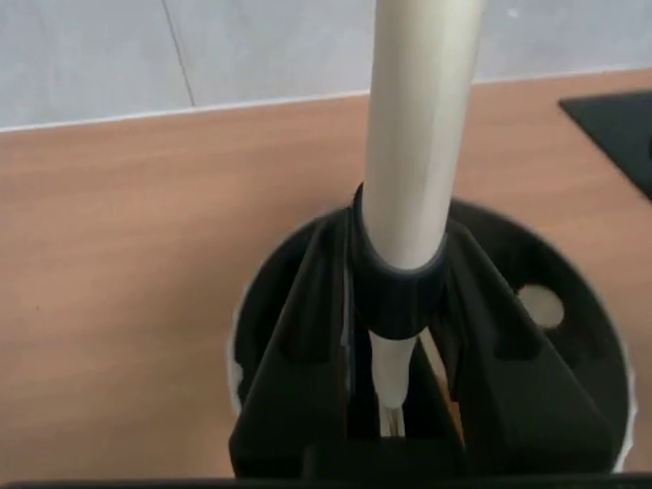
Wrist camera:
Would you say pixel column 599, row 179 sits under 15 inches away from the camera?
No
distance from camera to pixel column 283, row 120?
23.7 inches
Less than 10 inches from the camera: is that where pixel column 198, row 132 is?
No
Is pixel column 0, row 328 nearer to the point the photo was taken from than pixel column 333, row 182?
Yes
